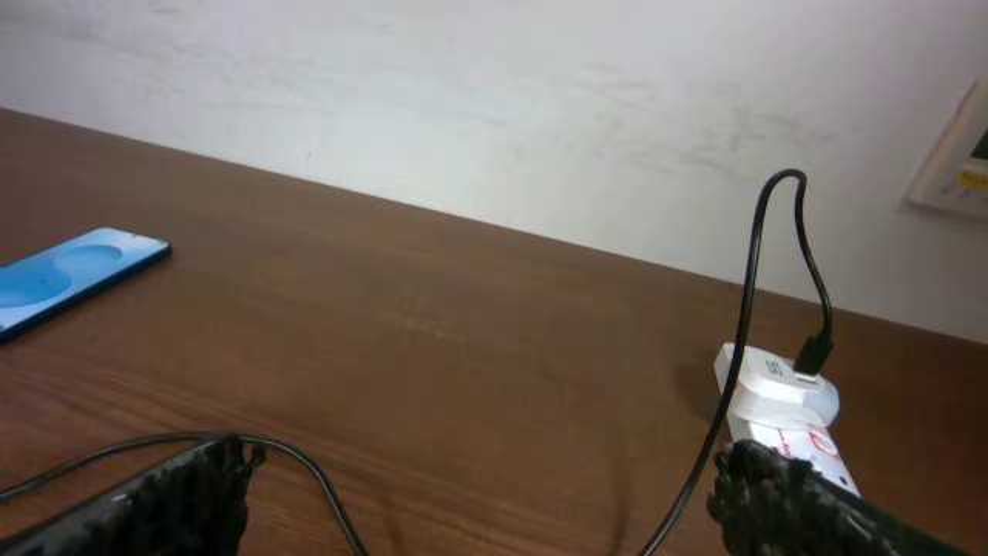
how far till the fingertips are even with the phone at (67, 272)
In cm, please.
Looks like 28.0 cm.
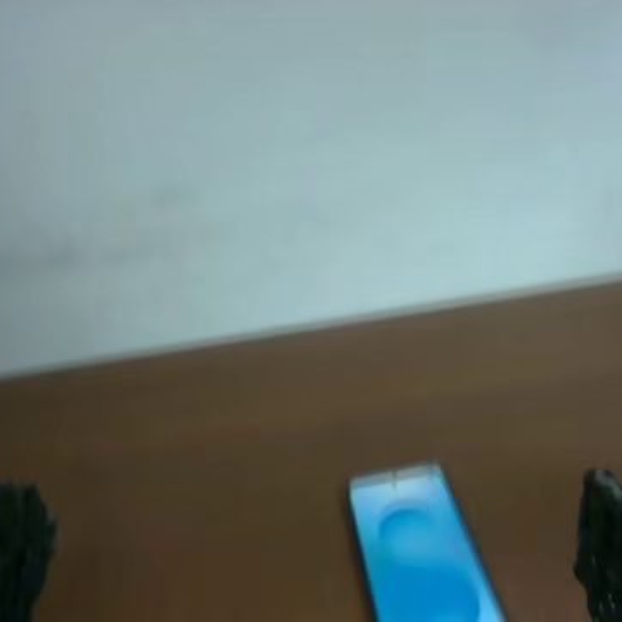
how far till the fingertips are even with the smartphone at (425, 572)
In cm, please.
Looks like 18.4 cm.
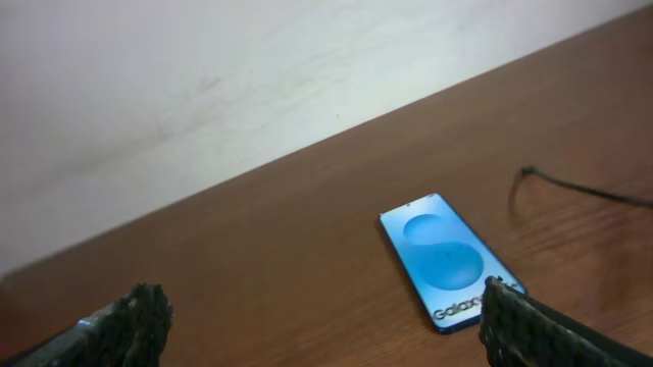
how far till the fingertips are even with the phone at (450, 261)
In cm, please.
Looks like 16.6 cm.
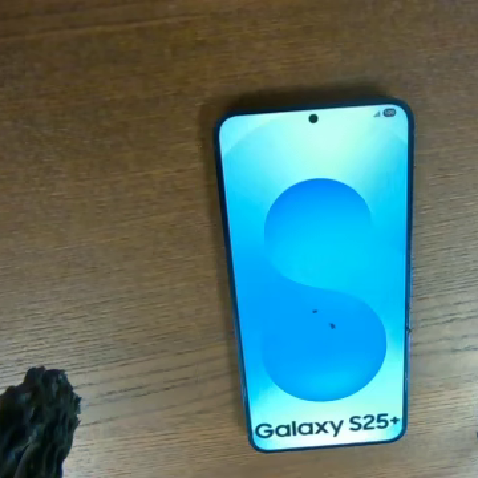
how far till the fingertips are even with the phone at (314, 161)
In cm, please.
Looks like 9.0 cm.
